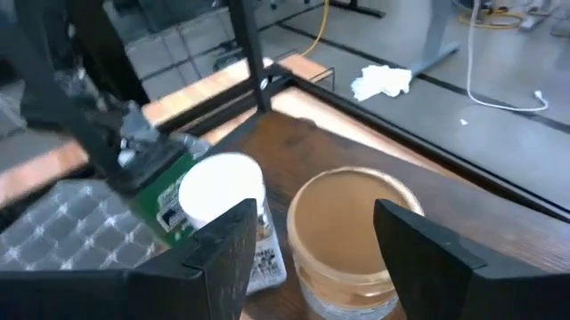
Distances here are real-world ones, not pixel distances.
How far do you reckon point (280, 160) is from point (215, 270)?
24.9 cm
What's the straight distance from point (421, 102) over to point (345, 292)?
192.3 cm
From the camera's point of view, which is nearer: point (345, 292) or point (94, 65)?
Point (345, 292)
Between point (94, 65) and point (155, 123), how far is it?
29.0 cm
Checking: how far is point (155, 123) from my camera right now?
58.2 cm
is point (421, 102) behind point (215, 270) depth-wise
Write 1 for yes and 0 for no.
1
